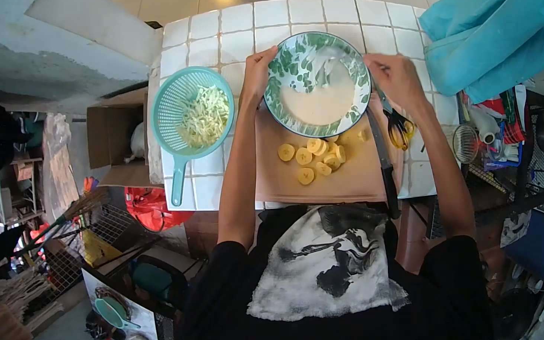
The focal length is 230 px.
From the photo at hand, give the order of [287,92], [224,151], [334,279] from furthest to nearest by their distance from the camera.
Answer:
[224,151], [287,92], [334,279]

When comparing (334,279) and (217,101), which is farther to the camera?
(217,101)

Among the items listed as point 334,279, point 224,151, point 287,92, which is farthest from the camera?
point 224,151

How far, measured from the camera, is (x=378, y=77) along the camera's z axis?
334 mm

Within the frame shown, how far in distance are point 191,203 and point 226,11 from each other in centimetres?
47.1

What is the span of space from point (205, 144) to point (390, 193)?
40.6 centimetres

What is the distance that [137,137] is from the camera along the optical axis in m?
0.818

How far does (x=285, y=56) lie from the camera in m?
0.420

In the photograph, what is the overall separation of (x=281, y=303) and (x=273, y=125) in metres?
0.338

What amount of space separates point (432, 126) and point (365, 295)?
272 millimetres

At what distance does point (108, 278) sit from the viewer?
953 mm

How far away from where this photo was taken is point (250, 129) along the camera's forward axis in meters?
0.416

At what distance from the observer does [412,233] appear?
957mm

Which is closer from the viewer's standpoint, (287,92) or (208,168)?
(287,92)

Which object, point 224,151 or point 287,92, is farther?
point 224,151

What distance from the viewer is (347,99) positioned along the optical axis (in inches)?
16.87

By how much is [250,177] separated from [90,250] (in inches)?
70.95

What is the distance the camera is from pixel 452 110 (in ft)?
1.353

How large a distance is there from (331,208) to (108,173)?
775mm

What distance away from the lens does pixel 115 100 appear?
2.249 feet

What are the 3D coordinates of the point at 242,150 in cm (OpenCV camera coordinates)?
(-5.1, -3.5, 40.2)

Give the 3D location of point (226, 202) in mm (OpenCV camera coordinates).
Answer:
(-79, 56, 388)

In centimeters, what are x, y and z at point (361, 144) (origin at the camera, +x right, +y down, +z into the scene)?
(18.6, -5.4, 45.0)
